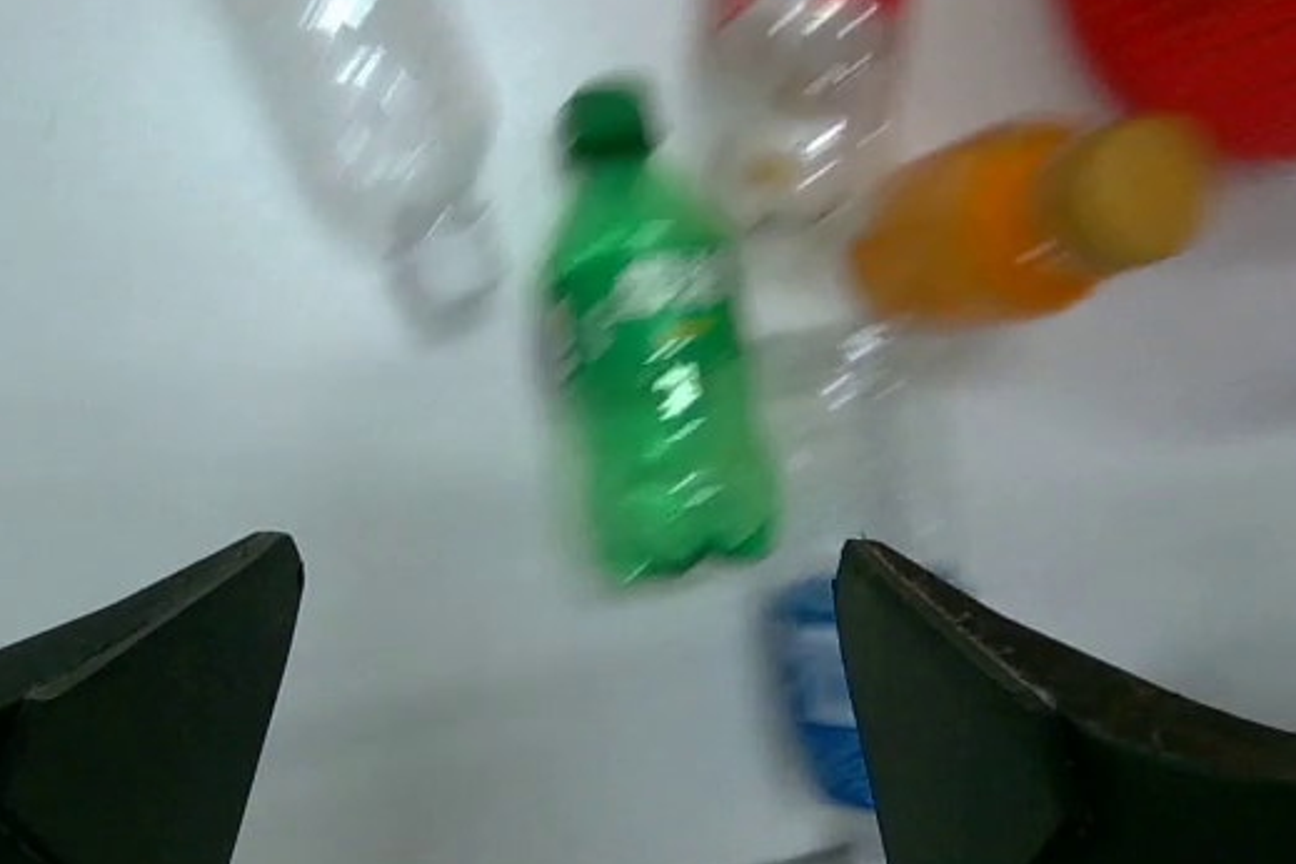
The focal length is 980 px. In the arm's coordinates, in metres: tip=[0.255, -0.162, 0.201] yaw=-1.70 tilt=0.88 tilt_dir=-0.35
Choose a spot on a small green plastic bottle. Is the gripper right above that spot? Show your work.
Small green plastic bottle: pixel (652, 403)
Going straight down, the gripper lands at: (443, 480)
Error right in the picture: about 0.057 m
Error up in the picture: about 0.026 m
Picture right, in the arm's axes = (cos(yaw), sin(yaw)) = (cos(-1.70), sin(-1.70)) = (-0.129, -0.992)
Picture up, in the arm's axes = (-sin(yaw), cos(yaw)) = (0.992, -0.129)
Move = error right * picture right + error up * picture up = 0.057 * (-0.129, -0.992) + 0.026 * (0.992, -0.129) = (0.018, -0.060) m
New position = tip + move = (0.255, -0.162) + (0.018, -0.060) = (0.273, -0.222) m
Length of the move = sqrt(0.018^2 + (-0.060)^2) = 0.063 m
Lined up (within 0.02 m)? 0.063 >= 0.02, so no
